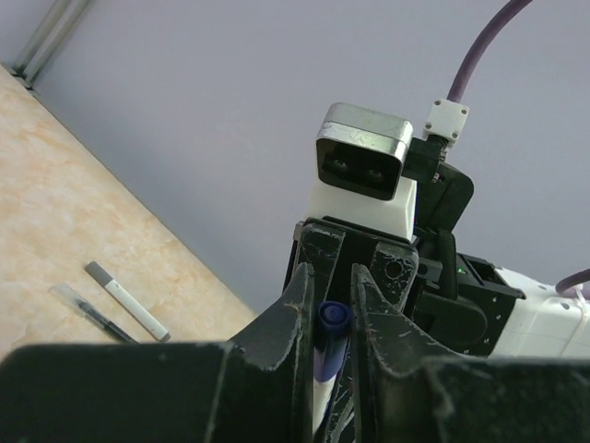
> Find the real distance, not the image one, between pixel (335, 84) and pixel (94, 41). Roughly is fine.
~41 centimetres
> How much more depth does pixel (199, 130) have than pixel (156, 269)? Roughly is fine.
~13 centimetres
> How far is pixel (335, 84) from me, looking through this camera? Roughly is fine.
~62 centimetres
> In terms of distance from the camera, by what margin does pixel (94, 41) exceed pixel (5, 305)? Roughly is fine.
~32 centimetres
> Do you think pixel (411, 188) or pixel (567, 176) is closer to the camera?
pixel (411, 188)
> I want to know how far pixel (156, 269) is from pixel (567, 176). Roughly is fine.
~62 centimetres
